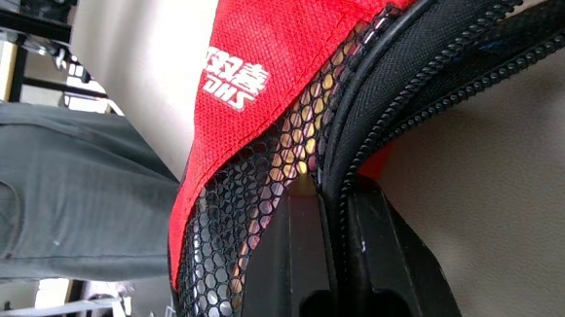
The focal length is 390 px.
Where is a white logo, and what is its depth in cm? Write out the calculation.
Pixel: (236, 82)
Edges: (223, 101), (239, 58)
Apparent size = √((239 − 223)² + (101 − 58)²) = 46 px
True size ≈ 1.5 cm
Distance from the camera = focal length × true size / apparent size = 390 × 1.5 / 46 = 12.7 cm
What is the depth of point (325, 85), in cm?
9.3
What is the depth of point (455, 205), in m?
0.11
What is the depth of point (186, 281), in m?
0.13
